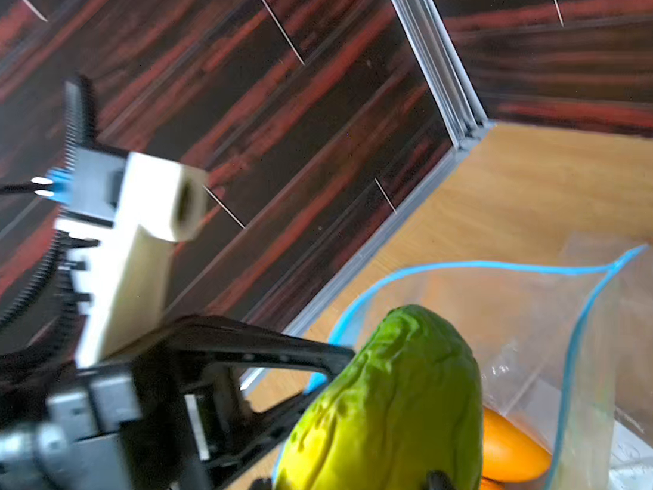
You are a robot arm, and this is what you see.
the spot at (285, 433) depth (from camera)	0.173 meters
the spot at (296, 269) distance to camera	0.722 meters
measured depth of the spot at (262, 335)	0.177 meters
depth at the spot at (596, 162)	0.520 meters
